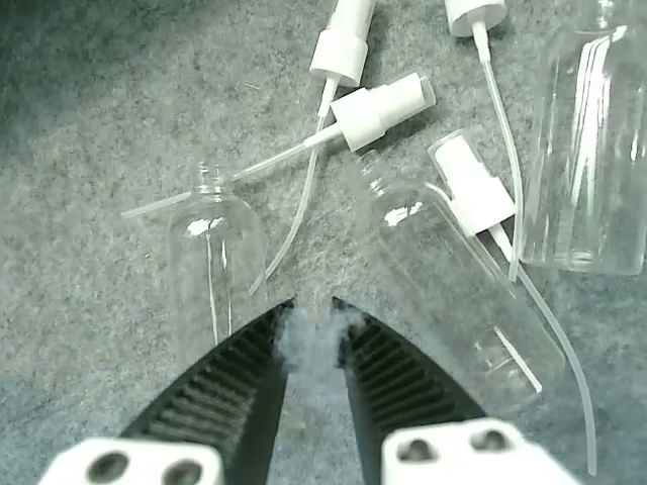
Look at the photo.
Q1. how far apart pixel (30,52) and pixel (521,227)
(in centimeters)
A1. 26.1 centimeters

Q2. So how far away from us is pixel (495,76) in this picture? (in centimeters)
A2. 20.1 centimeters

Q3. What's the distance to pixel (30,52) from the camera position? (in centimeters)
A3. 23.9 centimeters

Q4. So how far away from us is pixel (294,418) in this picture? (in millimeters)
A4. 222 millimeters

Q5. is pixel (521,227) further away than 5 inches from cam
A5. yes

